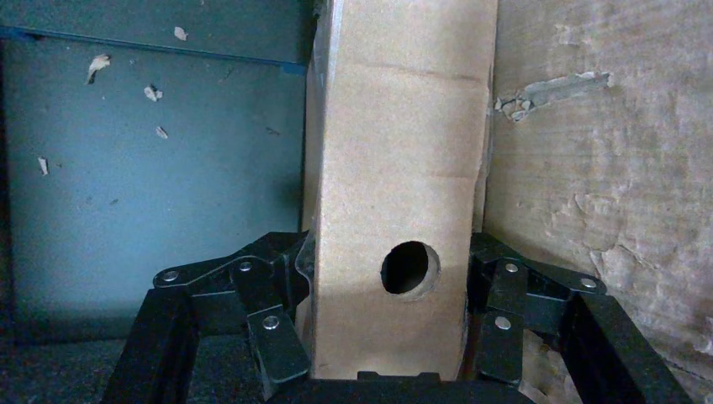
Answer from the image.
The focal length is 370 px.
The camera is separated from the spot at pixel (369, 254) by 4.5 in.
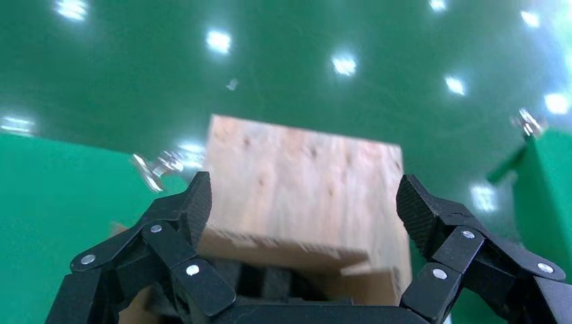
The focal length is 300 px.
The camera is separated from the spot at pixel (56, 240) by 16.4 in.
